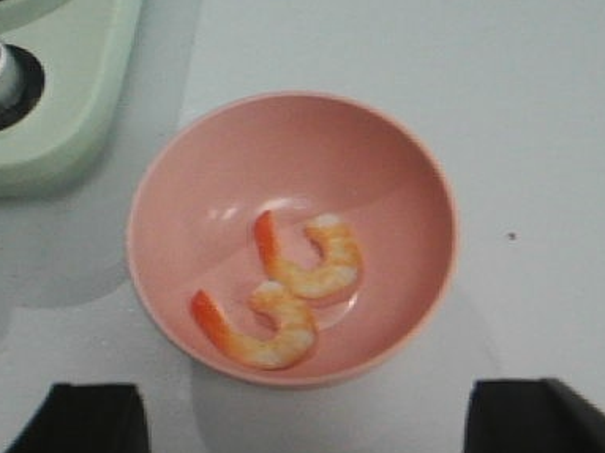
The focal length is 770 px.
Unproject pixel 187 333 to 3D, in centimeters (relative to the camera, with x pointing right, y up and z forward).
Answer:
(-4.7, -4.4, 31.4)

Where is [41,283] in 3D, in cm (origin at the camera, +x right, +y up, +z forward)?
(-12.5, -2.7, 37.2)

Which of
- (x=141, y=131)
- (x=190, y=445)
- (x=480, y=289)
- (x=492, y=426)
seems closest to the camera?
(x=492, y=426)

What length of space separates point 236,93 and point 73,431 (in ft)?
1.117

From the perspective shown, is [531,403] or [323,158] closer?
[531,403]

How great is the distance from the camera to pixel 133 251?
0.305 m

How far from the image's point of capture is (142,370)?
347 millimetres

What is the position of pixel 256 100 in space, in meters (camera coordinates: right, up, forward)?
(-0.020, 0.056, 0.341)

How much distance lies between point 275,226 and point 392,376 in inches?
3.44

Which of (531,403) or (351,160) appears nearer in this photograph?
(531,403)

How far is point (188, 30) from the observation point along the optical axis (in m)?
0.444

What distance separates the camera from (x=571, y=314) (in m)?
0.343

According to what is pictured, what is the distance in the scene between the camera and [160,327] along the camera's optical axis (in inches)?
11.43

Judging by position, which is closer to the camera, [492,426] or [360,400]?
[492,426]

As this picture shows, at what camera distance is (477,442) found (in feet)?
0.345

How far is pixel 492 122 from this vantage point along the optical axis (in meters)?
0.399

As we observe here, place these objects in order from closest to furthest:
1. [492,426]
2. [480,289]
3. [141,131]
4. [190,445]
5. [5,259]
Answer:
[492,426]
[190,445]
[480,289]
[5,259]
[141,131]

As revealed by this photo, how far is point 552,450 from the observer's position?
0.094 m

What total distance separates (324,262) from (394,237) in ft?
0.110

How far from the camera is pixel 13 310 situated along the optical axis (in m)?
0.366

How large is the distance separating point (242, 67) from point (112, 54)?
0.085 meters

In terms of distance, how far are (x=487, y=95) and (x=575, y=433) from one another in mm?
332

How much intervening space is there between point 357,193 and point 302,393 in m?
0.095
